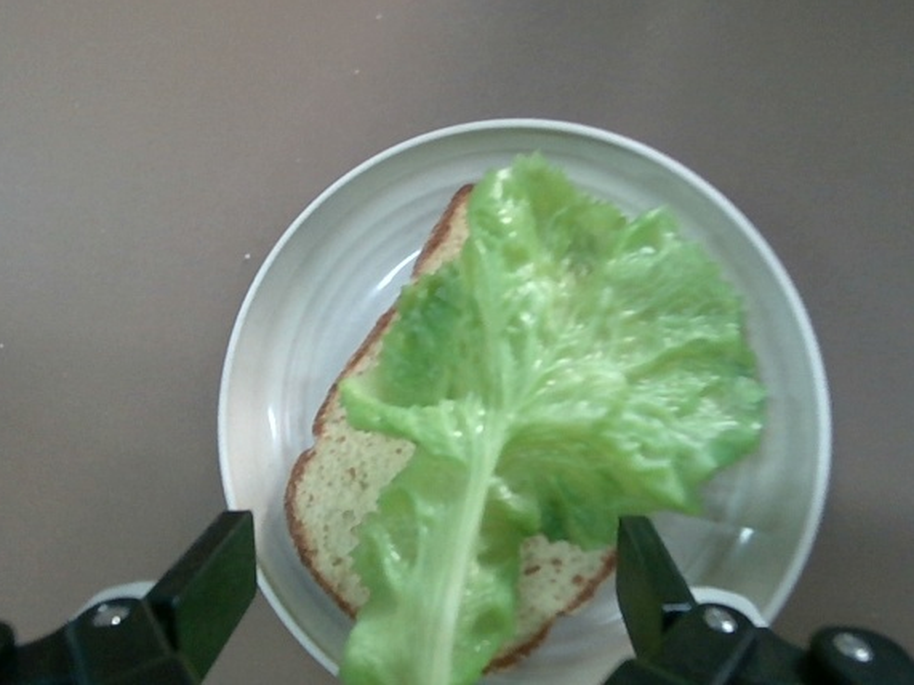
Straight-line distance, gripper fingertips to the ruffled green lettuce leaf @ (561,372)?

2.2 in

How far must I push the gripper forward so the fingertips line up with the beige plate @ (282,368)?

2.8 in

What's the sideways correction so the jaws line up with the beige plate @ (282,368)?

left by 2.5 in

